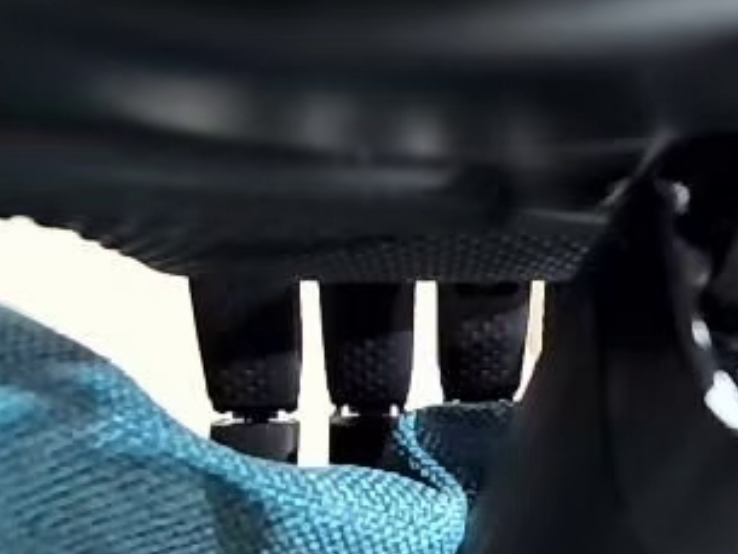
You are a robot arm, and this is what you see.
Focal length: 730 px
### Tell me the distance between the surface at (695, 298) and the surface at (364, 209). (Unit: centimeters) Leave out the unit.
3.2

### The surface at (310, 78) closer than the surface at (272, 410)?
yes

### Depth to the surface at (695, 298), please. (Unit: centimeters) Leave out the unit.
6.0

### Is the surface at (189, 204) less than 10 cm out from the lens?
yes

### Find the real distance, not the image one, between the surface at (272, 410) and the surface at (376, 247). (Unit: centimeters) Leave out the unit.
7.2

### please estimate depth for the surface at (606, 228)
(Unit: centimeters) Leave out the unit.
6.7

